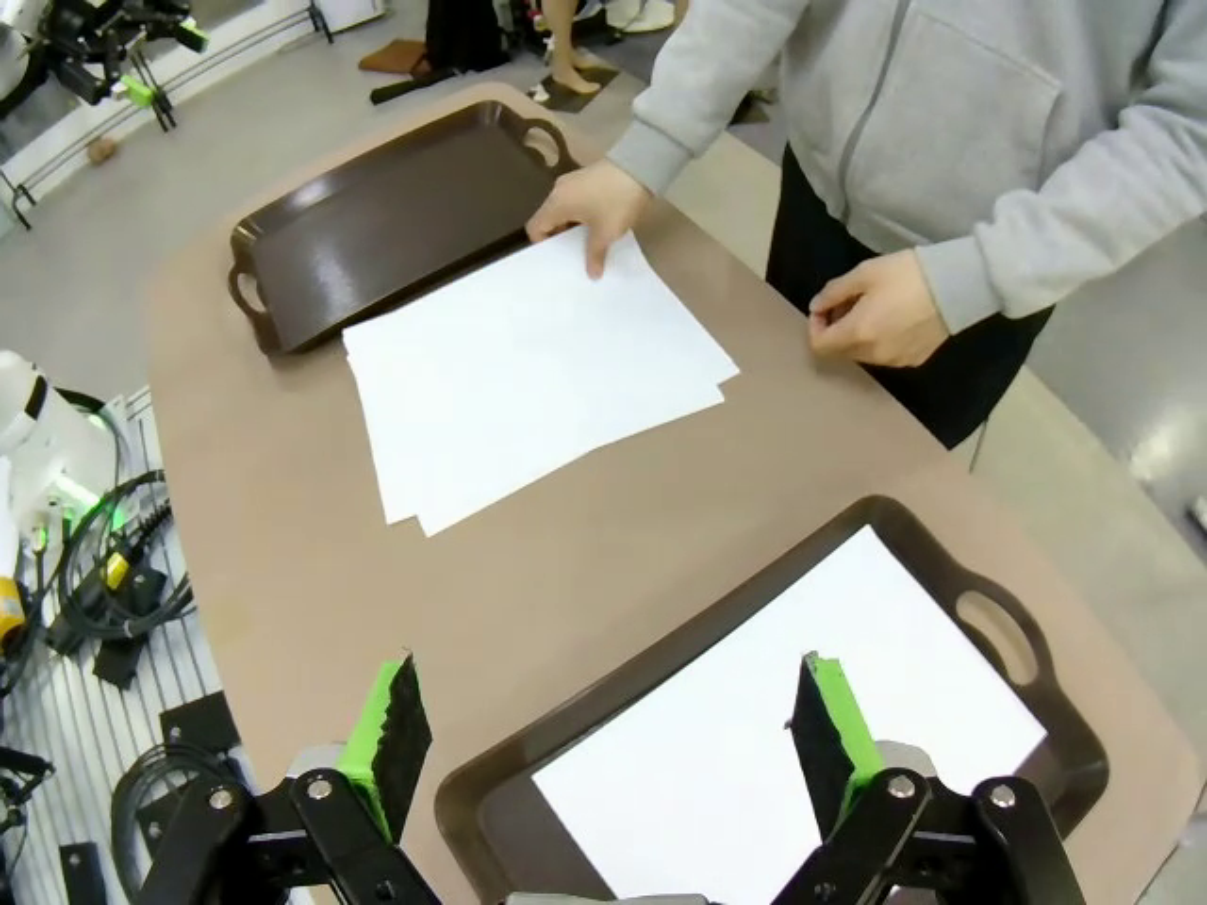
Does the white paper sheet located at (x=530, y=362) fit in 200 mm of space side to side?
[1] Yes
[2] No
Answer: 2
Find the distance between the tray located at (x=429, y=206) and the white paper sheet located at (x=530, y=362).
[1] 283 mm
[2] 182 mm
Answer: 1
Which one is deeper in the image, the white paper sheet located at (x=530, y=362) or the tray located at (x=429, y=206)?
[1] the white paper sheet
[2] the tray
Answer: 2
